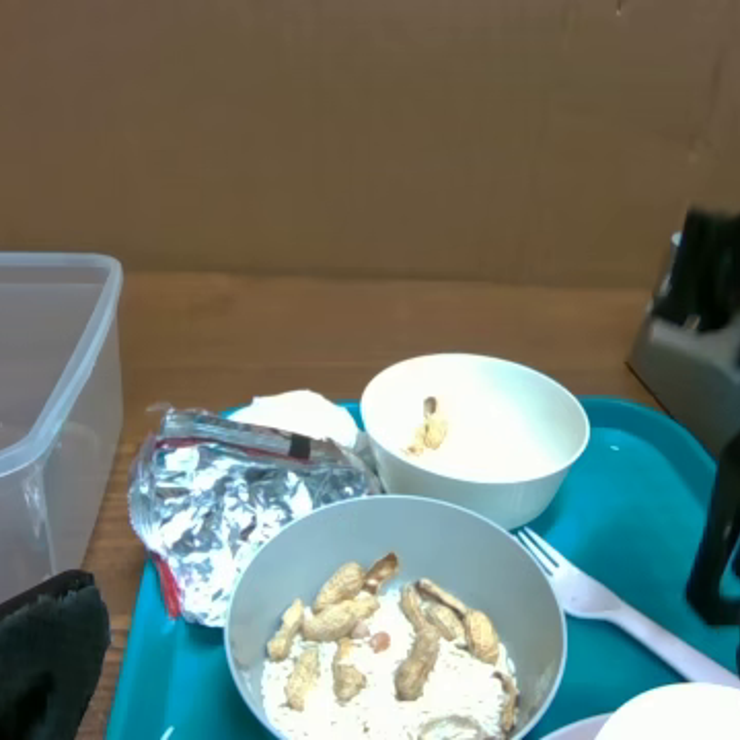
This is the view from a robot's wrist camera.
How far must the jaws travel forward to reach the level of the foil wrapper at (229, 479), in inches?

6.7 inches

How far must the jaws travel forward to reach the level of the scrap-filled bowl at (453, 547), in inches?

6.0 inches

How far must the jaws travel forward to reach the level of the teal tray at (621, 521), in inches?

8.5 inches

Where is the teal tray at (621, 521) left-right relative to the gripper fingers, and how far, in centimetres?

10.6 centimetres right

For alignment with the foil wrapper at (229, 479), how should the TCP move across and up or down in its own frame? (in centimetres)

8.5 centimetres left, 9.8 centimetres down

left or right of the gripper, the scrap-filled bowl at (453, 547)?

right

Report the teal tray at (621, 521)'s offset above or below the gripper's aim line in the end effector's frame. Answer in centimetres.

15.7 centimetres down

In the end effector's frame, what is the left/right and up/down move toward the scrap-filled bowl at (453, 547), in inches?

0.5 inches right, 4.7 inches down

